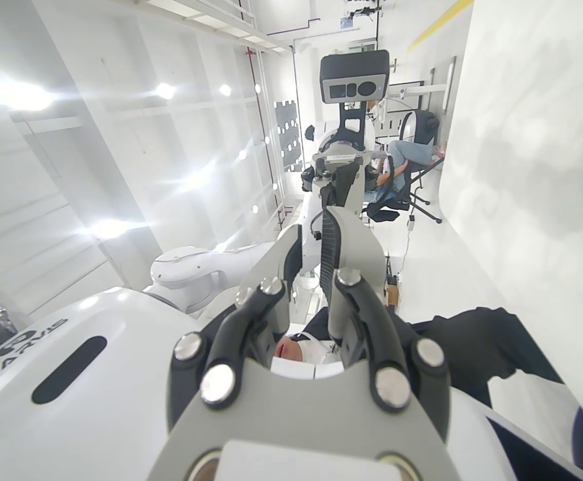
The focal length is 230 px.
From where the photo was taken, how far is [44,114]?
2.91 meters

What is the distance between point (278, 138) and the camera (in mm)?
6438

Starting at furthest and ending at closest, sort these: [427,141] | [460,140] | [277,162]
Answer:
[277,162] → [427,141] → [460,140]

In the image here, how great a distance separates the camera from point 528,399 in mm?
1088

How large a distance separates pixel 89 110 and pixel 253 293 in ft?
14.78

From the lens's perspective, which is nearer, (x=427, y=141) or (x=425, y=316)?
(x=427, y=141)

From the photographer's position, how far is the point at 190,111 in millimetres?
4336

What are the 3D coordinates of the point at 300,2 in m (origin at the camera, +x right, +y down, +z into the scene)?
(0.230, -5.576, 4.918)

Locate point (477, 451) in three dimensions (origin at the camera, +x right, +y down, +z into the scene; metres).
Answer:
(0.188, 0.210, 0.232)

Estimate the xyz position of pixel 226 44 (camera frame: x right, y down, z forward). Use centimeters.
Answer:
(-147.7, -449.6, 500.3)

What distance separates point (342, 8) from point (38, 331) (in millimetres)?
7346

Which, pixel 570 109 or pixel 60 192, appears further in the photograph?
pixel 60 192

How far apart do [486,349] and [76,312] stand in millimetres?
882

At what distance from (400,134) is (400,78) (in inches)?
91.18

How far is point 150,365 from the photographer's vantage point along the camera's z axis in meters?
0.32

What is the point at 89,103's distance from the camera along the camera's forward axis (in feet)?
10.48

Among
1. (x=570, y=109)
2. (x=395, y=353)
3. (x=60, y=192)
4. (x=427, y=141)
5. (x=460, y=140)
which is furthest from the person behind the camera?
(x=60, y=192)

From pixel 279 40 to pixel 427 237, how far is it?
621.7 cm

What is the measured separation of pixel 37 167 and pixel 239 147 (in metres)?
3.42

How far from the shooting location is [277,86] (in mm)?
6063

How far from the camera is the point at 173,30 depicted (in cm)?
405.2

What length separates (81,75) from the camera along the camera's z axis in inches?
121.58

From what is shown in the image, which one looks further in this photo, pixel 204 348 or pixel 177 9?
pixel 177 9
